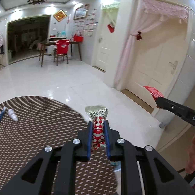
Looking through the camera, the pink curtain near (x=128, y=57) is about 1.44 m away.
Of the surface at (x=97, y=98) and the red-and-white checked wrapper near (x=98, y=129), the more distant from the viewpoint is the surface at (x=97, y=98).
In this image, the depth of the surface at (x=143, y=126) is roughly 1.17 m.
The distance from the camera to the surface at (x=141, y=78) is 1.62 m.
Comparing the surface at (x=25, y=74) with the red-covered chair near (x=61, y=49), the object at greater depth is the red-covered chair near (x=61, y=49).
Seen from the camera, the surface at (x=160, y=42) lies at a depth of 1.08 m.
Between the surface at (x=112, y=49) and the surface at (x=48, y=67), the one more in the foreground is the surface at (x=112, y=49).
The direct distance between the pink curtain near (x=128, y=57) and the red-and-white checked wrapper near (x=98, y=129) works out to 1.61 m.
